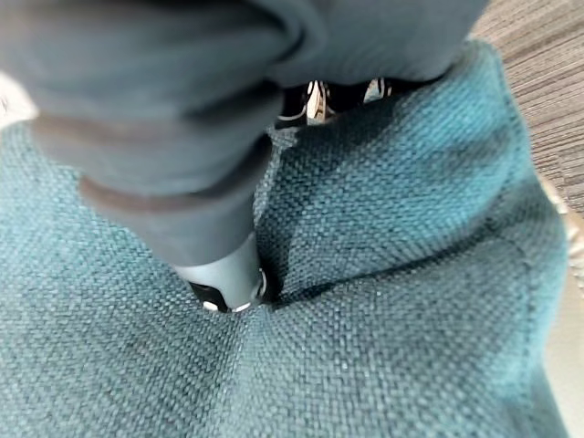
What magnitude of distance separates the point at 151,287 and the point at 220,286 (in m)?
0.031

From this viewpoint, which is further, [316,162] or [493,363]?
[316,162]

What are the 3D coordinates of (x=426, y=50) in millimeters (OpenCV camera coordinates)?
(36, -45, 71)

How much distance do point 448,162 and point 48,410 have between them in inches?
6.05

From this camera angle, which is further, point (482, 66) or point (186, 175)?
point (482, 66)

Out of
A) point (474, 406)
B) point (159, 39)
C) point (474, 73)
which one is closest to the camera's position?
point (159, 39)

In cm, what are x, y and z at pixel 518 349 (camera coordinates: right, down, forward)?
(6.5, 3.1, 7.8)

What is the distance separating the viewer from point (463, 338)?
77mm

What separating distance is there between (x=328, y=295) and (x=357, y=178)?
0.131 ft

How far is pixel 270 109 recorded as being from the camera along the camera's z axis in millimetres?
63

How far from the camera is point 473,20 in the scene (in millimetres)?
63

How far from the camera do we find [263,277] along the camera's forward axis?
0.332 feet

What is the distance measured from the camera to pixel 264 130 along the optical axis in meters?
0.065

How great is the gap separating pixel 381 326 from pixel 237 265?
0.045m

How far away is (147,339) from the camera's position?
101mm

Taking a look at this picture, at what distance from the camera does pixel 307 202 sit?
0.099m

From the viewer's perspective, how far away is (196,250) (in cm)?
7.4

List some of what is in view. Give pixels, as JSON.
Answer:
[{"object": "cushion fabric", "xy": [383, 274]}]
